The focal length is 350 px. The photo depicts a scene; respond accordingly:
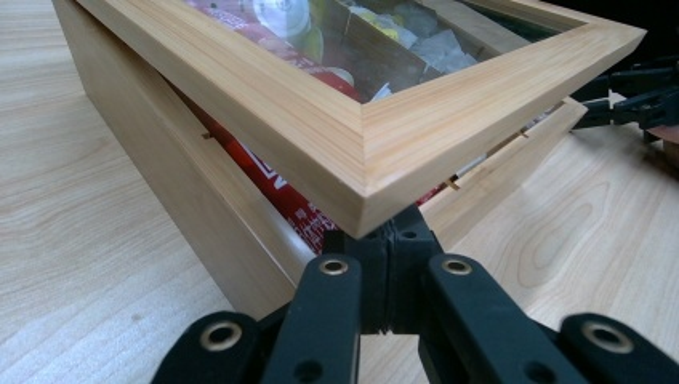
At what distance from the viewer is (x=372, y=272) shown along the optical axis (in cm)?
7.7

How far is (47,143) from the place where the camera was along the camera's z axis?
0.644 ft

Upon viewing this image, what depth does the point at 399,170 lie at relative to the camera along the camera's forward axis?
0.067m

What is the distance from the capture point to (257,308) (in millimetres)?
125

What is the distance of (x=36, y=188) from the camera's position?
0.581 feet

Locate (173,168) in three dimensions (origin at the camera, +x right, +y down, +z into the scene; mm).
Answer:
(-63, -9, 132)

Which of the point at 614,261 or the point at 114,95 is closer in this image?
the point at 114,95

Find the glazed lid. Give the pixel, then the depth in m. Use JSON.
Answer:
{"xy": [377, 120], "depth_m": 0.078}

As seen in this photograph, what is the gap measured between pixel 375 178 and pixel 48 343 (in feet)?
0.507

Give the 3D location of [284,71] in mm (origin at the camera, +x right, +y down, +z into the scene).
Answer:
(-14, -30, 87)

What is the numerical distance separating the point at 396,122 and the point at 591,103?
0.350 meters

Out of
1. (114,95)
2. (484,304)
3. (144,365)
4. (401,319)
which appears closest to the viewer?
(484,304)

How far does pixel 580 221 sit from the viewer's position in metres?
0.265

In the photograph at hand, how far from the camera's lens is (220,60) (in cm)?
8.7

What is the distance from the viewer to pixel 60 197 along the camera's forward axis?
177mm

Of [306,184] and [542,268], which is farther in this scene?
[542,268]

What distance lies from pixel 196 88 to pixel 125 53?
0.251ft

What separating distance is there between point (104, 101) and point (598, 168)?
1.301 ft
